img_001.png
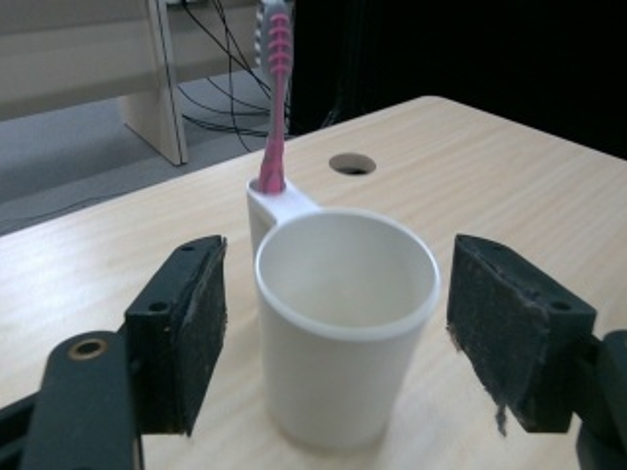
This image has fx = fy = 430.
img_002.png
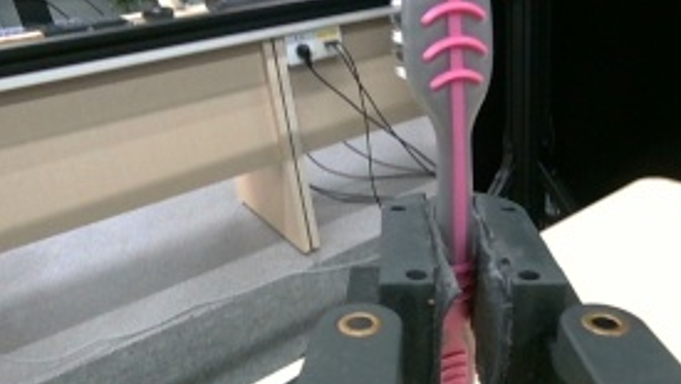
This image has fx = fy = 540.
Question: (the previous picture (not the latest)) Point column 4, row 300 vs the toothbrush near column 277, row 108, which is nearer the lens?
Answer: the toothbrush near column 277, row 108

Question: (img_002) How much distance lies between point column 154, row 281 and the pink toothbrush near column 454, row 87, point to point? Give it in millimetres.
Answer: 1801mm

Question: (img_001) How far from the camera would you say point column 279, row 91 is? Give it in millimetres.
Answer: 170mm

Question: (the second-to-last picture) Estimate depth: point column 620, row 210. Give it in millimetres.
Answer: 393mm

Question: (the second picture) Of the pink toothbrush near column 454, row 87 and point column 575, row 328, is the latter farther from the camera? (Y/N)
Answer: N

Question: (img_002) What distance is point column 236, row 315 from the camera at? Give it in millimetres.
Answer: 1541mm

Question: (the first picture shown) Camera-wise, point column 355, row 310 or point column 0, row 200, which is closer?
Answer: point column 355, row 310

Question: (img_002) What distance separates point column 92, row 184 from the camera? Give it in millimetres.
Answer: 1379mm

